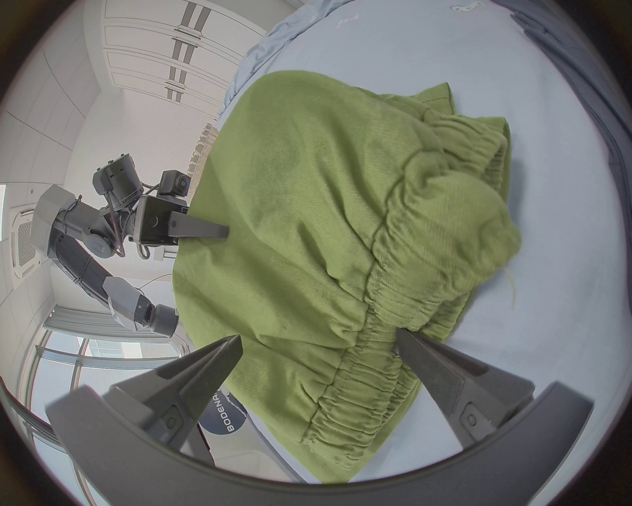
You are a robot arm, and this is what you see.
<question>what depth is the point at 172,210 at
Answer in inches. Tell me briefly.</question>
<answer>Looks like 6.4 inches.</answer>
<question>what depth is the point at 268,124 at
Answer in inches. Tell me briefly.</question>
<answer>Looks like 4.7 inches.</answer>
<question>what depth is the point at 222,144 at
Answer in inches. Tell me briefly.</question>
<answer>Looks like 6.0 inches.</answer>
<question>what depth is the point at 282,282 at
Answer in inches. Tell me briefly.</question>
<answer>Looks like 4.8 inches.</answer>
